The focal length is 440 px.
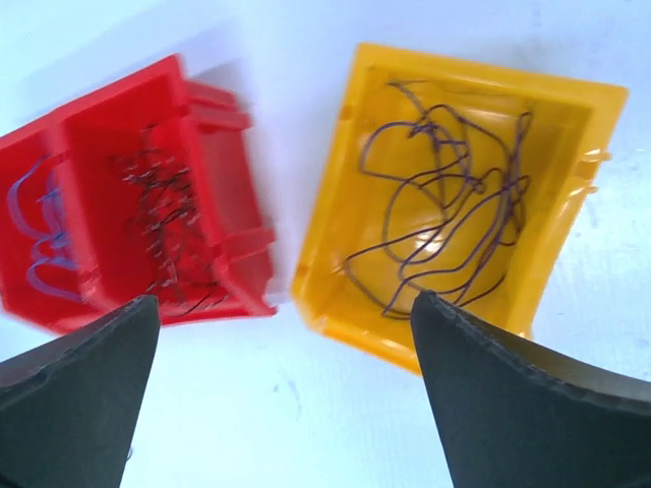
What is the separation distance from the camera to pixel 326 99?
12.32 inches

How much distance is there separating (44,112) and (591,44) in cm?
45.6

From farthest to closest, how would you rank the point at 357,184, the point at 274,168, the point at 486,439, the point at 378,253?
1. the point at 274,168
2. the point at 378,253
3. the point at 357,184
4. the point at 486,439

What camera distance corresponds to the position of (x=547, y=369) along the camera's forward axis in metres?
0.082

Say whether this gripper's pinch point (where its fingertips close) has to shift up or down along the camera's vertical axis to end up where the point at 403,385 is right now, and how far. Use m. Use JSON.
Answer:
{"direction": "down", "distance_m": 0.085}

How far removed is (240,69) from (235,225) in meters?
0.129

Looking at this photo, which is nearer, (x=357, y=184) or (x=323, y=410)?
(x=357, y=184)

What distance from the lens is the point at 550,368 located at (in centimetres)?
8.3

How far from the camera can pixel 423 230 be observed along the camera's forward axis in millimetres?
297

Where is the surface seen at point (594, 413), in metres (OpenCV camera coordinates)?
(0.037, 0.024, 0.064)

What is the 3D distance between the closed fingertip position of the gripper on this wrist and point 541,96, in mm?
149

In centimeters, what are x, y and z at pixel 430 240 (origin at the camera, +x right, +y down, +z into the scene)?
(6.8, -0.3, 29.6)

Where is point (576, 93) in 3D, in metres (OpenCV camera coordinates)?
(0.106, -0.065, 0.196)

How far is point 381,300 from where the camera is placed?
1.034 ft

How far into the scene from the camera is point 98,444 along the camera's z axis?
0.095 metres

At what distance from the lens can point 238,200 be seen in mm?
305

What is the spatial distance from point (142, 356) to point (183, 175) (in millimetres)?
250

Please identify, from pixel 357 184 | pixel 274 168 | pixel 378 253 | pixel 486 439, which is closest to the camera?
pixel 486 439

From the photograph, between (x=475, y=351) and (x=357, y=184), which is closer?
(x=475, y=351)

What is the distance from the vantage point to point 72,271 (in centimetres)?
39.6

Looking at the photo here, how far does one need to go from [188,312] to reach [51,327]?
157 millimetres

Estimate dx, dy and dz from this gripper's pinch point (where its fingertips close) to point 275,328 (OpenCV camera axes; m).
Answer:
(-0.026, 0.051, 0.203)

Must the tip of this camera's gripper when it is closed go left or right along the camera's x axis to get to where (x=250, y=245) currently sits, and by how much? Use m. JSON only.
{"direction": "left", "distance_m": 0.037}

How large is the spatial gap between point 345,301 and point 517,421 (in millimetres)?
232

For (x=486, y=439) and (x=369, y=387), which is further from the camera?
(x=369, y=387)

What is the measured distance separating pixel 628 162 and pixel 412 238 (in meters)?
0.126

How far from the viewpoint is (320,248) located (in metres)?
0.252
